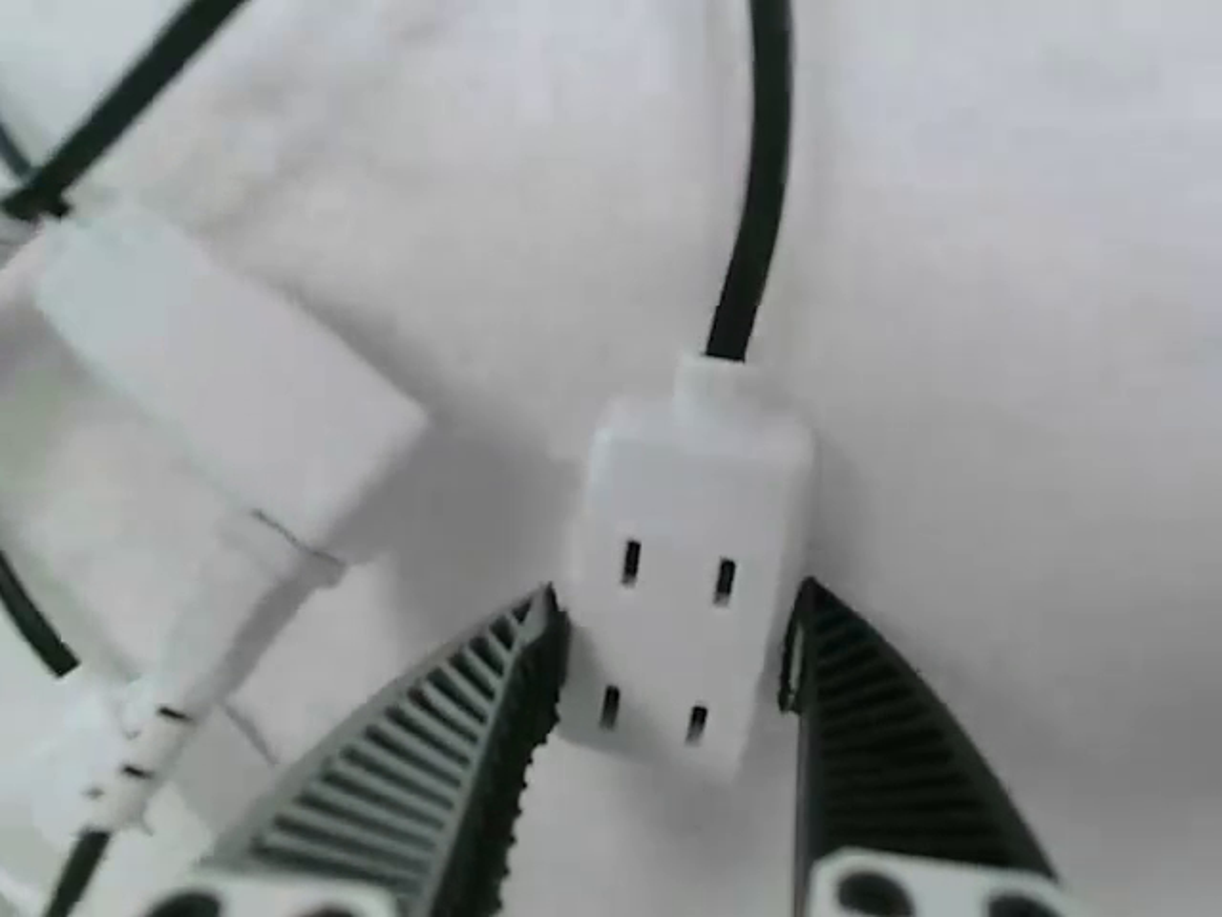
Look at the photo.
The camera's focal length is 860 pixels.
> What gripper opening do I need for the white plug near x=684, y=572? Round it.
3 centimetres
